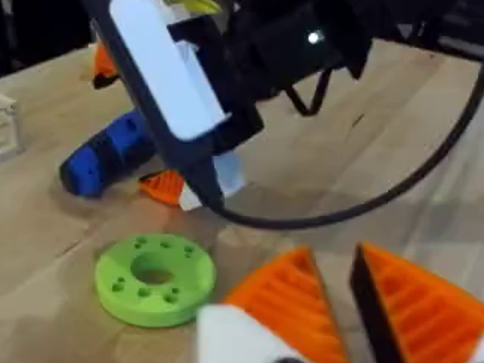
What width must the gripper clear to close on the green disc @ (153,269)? 85 mm
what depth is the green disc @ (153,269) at 420 mm
